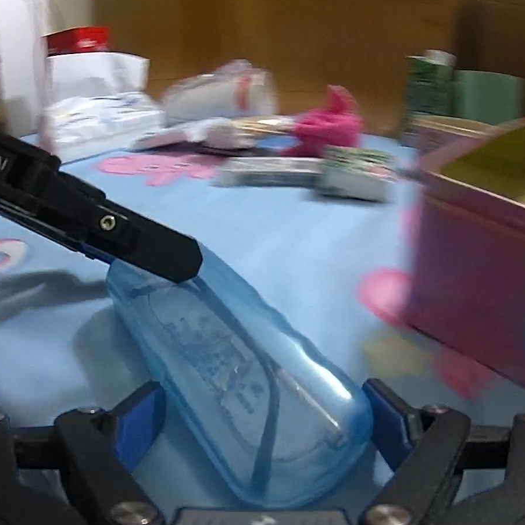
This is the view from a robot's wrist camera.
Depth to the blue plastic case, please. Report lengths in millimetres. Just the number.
113
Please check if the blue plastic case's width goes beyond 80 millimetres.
no
